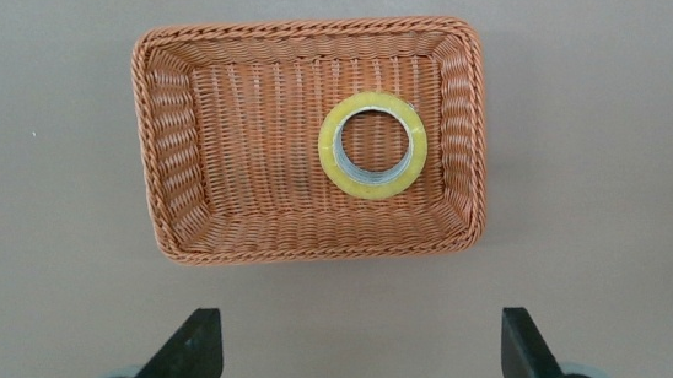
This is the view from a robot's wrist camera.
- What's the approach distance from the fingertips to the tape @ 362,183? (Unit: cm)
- 33.0cm in the pointing direction.
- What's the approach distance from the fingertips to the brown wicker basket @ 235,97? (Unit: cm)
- 36.2cm in the pointing direction.
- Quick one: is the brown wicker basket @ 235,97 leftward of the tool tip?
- yes
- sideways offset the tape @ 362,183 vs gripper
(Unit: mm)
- Estimate: 22mm left.
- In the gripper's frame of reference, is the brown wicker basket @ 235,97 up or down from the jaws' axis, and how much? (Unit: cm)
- Shift 7.6cm up.
